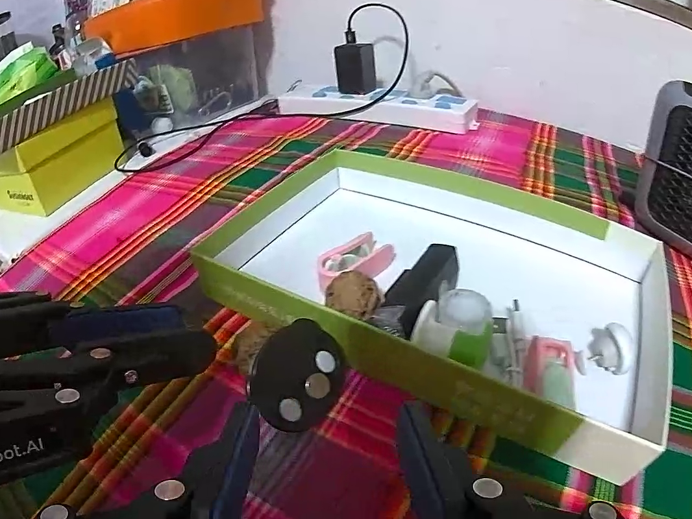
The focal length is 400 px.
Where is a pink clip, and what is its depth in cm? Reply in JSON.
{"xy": [371, 259], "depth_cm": 21.9}
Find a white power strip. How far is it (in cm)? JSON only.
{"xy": [443, 113], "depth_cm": 38.7}
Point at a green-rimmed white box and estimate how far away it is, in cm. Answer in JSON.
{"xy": [577, 271], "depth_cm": 21.4}
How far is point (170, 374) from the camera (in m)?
0.136
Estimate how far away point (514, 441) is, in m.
0.148
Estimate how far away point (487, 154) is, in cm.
35.0
